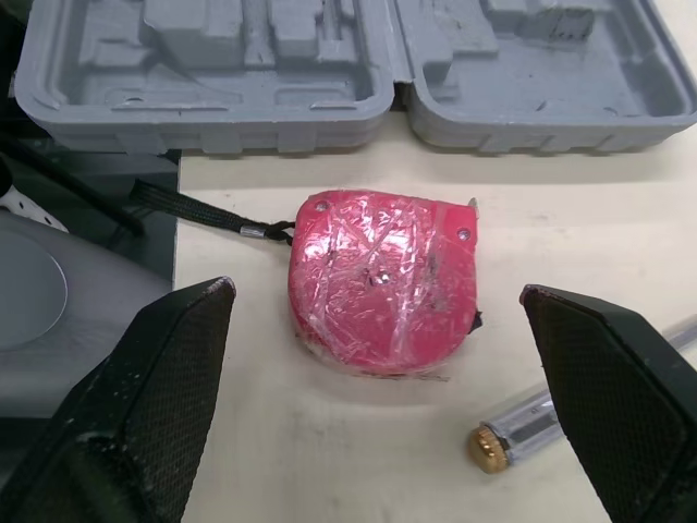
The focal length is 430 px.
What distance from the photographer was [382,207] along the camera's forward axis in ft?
0.415

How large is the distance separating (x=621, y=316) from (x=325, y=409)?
0.079 m

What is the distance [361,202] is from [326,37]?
2.94 inches

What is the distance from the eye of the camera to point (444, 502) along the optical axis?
11.5 cm

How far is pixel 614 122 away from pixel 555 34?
0.057 meters

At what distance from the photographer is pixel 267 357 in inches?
4.87

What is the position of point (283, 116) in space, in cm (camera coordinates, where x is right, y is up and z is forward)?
(-2.0, 4.5, 13.2)

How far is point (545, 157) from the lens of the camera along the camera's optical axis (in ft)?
0.541

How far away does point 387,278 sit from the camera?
4.70 inches

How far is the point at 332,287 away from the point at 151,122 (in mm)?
75

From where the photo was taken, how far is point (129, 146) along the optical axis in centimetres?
13.7

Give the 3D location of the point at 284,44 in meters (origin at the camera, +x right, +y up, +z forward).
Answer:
(-0.023, 0.078, 0.151)

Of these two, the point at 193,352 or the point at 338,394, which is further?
the point at 338,394

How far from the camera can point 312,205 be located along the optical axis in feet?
0.413

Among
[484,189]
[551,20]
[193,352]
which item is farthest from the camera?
[551,20]

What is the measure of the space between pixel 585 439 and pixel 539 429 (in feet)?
0.150

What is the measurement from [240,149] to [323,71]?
0.146 ft

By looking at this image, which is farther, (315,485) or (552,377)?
(315,485)

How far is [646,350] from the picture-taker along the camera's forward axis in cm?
6.5

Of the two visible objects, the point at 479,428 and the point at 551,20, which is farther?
the point at 551,20

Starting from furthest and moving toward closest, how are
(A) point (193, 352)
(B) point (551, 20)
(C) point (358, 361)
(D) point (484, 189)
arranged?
(B) point (551, 20) > (D) point (484, 189) > (C) point (358, 361) > (A) point (193, 352)

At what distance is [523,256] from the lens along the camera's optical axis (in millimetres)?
148

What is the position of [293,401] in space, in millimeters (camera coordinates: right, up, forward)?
(-16, -40, 120)
